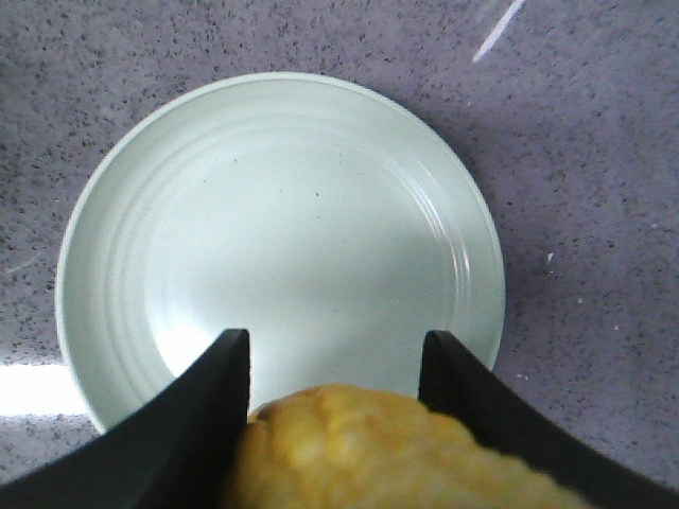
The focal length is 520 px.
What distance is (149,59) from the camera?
265 mm

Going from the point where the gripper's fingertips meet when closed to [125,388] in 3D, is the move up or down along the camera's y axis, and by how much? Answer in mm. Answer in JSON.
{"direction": "down", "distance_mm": 37}

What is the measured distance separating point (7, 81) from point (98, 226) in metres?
0.092

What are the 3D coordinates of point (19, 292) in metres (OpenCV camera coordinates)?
(-0.152, 0.026, 0.251)

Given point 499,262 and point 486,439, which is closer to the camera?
point 486,439

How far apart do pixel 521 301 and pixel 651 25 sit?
17.9 cm

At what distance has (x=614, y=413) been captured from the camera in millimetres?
284

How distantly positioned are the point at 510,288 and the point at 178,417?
23.5 cm

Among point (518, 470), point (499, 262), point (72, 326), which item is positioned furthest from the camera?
point (499, 262)

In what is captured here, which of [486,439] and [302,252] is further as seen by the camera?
[302,252]

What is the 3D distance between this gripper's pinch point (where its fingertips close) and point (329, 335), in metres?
0.142

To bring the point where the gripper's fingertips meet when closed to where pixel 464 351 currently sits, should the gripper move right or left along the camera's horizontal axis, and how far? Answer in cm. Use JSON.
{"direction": "right", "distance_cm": 2.6}

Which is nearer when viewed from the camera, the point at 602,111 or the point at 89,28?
the point at 89,28

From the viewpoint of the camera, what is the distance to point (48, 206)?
255 millimetres

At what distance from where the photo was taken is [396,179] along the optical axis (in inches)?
10.19

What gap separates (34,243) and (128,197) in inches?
2.12

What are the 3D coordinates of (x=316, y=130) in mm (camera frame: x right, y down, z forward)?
(-11, -52, 255)

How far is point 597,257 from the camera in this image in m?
0.289

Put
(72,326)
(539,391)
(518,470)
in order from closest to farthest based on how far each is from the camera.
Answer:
(518,470), (72,326), (539,391)

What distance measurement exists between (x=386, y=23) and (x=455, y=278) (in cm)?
14.0

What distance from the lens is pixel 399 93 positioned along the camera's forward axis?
27.8 cm

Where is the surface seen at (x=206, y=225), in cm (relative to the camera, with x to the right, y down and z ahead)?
(-6.5, -0.6, 25.5)

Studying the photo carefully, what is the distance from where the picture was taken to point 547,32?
29.6cm

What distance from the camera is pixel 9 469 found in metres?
0.244

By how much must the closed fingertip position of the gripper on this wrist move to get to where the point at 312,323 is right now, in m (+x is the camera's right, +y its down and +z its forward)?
(-0.014, 0.013, 0.140)

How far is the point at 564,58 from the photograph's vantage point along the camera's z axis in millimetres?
296

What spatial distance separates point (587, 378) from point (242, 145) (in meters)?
0.218
